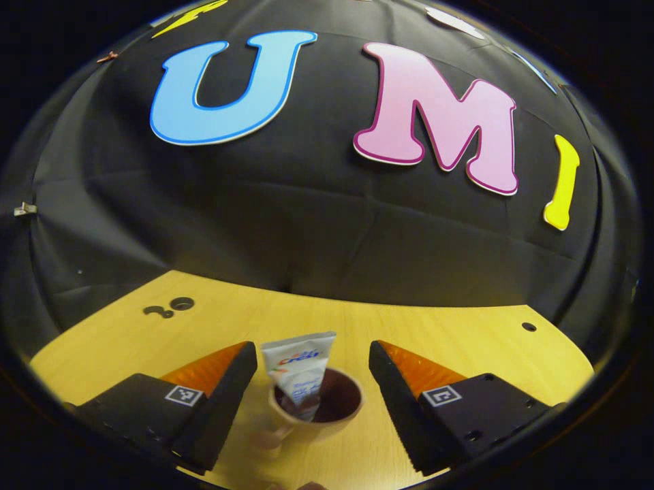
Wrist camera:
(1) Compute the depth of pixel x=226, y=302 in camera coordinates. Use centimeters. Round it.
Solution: 37cm
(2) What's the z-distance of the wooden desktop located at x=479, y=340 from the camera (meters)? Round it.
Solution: 0.31m
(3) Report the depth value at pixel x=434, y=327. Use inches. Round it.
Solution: 14in
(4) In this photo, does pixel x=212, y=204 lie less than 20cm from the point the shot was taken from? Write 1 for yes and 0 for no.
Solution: 0
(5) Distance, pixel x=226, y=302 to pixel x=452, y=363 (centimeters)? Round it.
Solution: 42cm
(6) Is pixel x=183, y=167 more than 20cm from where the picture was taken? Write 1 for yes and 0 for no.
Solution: 1
